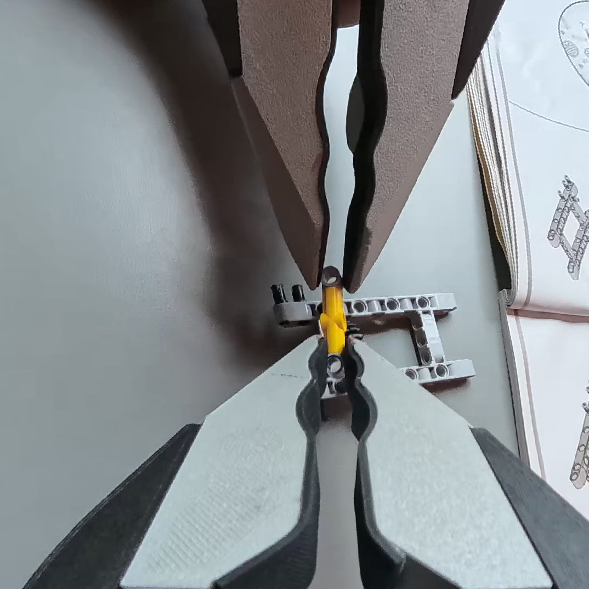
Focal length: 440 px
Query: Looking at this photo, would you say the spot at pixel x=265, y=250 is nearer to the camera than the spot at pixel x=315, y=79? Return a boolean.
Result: false
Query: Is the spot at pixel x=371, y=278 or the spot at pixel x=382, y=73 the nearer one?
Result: the spot at pixel x=382, y=73
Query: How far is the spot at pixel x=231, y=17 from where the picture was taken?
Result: 13.0 cm
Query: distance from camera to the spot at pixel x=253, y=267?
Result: 20.0 cm
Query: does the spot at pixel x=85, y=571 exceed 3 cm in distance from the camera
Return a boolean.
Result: true
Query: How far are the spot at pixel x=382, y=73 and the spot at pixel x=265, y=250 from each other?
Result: 8.8 cm
